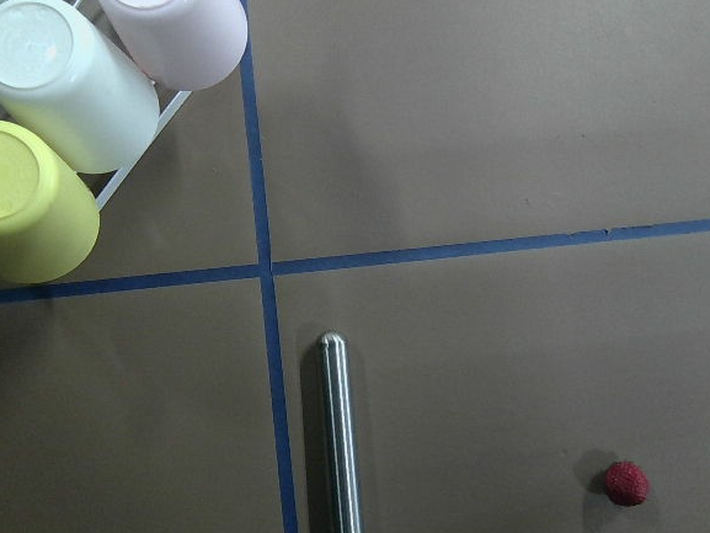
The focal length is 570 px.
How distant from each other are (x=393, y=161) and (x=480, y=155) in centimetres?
6.8

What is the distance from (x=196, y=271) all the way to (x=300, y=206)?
90mm

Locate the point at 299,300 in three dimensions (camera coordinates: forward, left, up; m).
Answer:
(0.420, 0.041, -0.025)

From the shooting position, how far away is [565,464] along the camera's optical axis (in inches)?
16.57

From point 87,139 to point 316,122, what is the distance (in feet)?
0.58

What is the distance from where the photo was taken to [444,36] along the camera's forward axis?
0.45 metres

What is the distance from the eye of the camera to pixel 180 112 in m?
0.43

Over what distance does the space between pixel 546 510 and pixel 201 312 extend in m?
0.29

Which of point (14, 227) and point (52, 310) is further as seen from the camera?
point (52, 310)

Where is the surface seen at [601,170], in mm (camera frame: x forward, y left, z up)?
(450, -193, 75)

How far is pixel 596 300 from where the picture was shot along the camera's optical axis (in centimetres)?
43.8

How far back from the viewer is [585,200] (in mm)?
447

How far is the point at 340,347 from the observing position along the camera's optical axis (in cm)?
40.4

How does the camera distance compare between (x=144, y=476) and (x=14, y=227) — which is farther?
(x=144, y=476)

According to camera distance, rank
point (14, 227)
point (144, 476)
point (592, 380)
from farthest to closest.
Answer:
point (592, 380)
point (144, 476)
point (14, 227)

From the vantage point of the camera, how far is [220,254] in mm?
419

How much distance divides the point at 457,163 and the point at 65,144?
271 millimetres

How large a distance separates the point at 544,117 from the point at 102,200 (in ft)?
1.11

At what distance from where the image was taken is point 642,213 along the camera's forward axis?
1.473ft

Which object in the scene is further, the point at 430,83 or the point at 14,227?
the point at 430,83

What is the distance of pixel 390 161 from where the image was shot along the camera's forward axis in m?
0.44

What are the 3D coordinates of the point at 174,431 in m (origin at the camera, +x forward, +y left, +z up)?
(0.401, 0.127, -0.116)

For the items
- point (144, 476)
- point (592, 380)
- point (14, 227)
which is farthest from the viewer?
point (592, 380)
